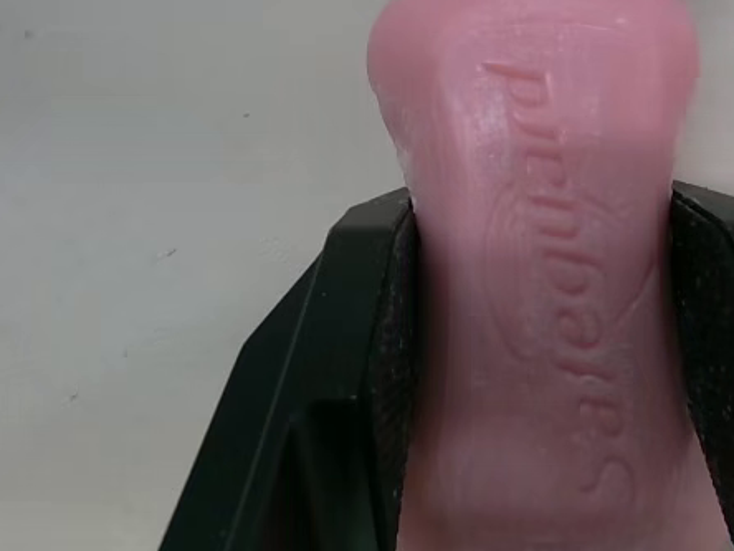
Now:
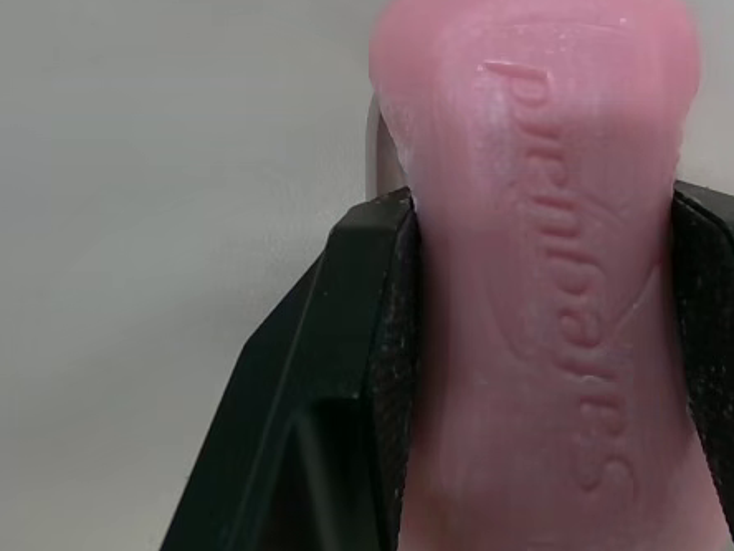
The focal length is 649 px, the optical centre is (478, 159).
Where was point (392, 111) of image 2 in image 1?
moved
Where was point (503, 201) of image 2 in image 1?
moved
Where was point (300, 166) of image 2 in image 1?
out of view
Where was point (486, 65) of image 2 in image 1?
moved
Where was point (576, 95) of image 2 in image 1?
moved
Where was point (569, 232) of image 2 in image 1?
moved
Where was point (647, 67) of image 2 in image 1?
moved
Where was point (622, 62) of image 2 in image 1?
moved
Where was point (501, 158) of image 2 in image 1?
moved
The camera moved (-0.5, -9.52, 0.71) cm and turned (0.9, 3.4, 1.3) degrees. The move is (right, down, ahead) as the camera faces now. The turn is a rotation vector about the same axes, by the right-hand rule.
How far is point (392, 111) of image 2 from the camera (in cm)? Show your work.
Same point in image 1: it moved, so can't triangulate
Depth by eye ≈ 8.9 cm
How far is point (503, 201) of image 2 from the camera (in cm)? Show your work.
Same point in image 1: it moved, so can't triangulate
Depth by eye ≈ 7.8 cm
